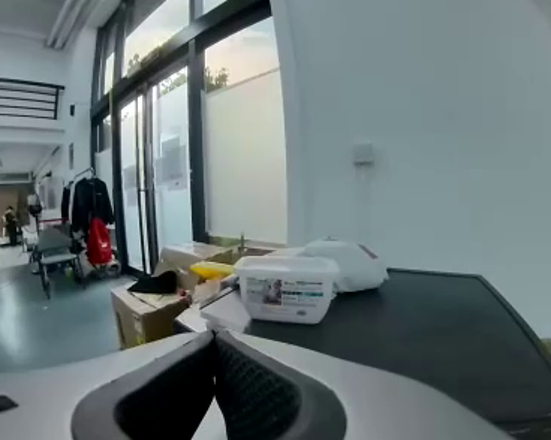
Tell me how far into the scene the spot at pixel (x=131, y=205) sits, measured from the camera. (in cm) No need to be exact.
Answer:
Approx. 240cm.
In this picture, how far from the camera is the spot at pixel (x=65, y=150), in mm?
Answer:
Approx. 2835mm.
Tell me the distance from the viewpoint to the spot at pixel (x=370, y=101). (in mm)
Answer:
Approx. 949mm.
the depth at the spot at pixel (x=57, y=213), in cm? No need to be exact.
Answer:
Approx. 256cm.
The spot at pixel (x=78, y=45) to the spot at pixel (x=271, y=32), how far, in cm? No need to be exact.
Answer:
Approx. 381cm.
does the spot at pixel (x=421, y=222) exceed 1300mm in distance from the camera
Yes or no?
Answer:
No.
